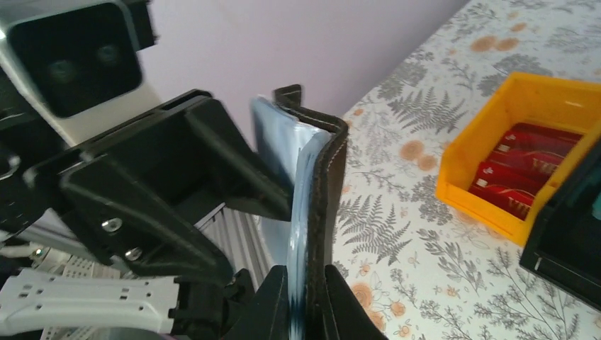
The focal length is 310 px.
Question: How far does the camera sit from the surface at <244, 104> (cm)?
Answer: Estimated at 62.6 cm.

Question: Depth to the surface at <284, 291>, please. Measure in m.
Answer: About 0.076 m.

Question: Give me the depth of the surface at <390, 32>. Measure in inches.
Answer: I'd estimate 25.4 in.

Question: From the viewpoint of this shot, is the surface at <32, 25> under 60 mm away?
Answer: nope

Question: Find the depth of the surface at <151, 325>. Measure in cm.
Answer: Maybe 39.8 cm.

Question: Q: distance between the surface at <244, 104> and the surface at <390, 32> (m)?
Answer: I get 0.346 m.

